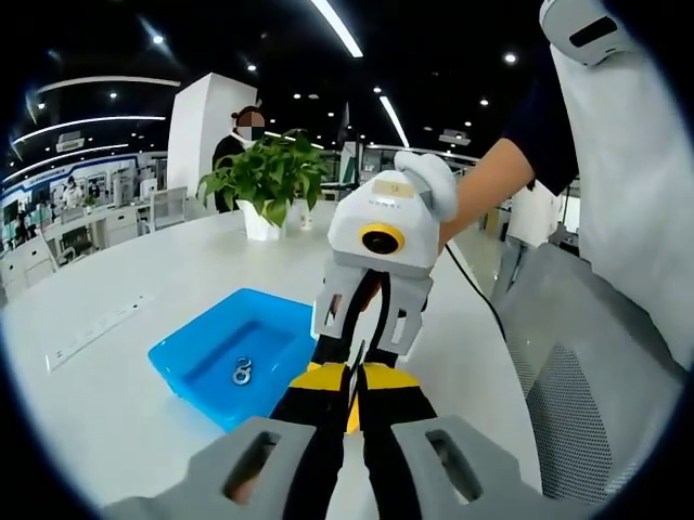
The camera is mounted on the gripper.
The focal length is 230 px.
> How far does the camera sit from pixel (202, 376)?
18.5 centimeters
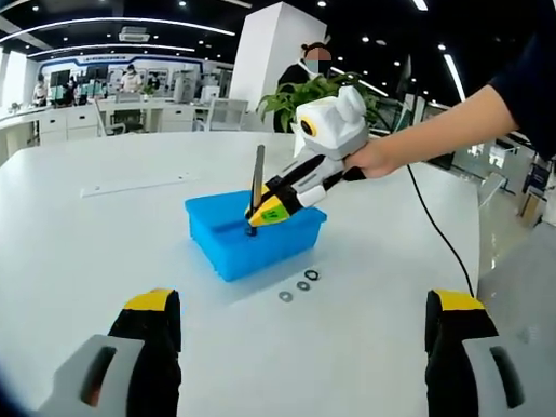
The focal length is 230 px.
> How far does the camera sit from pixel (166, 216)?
33.8 centimeters
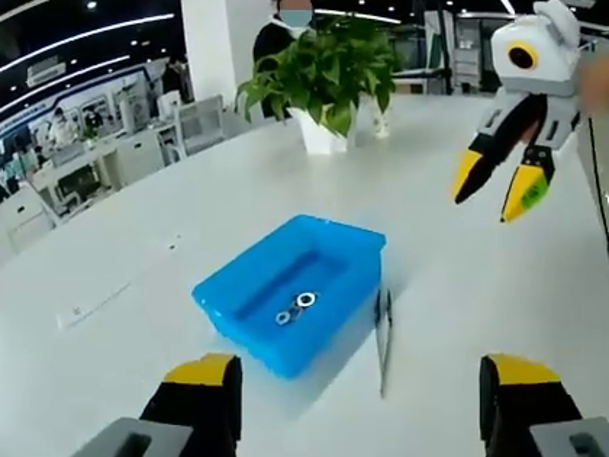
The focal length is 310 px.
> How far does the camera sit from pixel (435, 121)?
95.6 centimeters
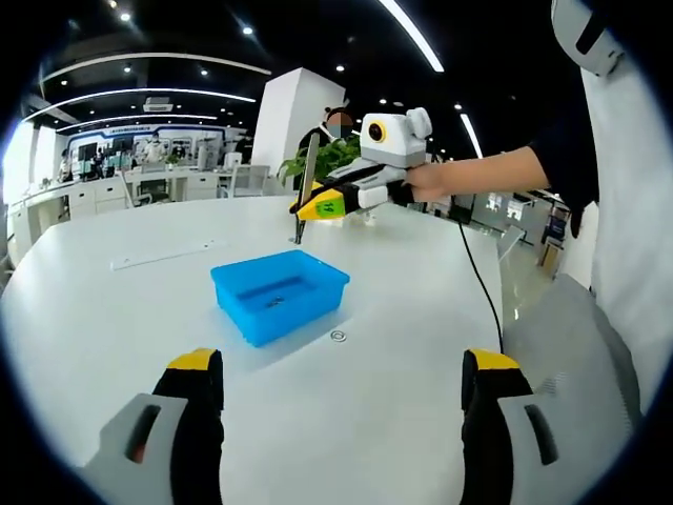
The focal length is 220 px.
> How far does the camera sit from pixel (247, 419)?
13.9 centimeters
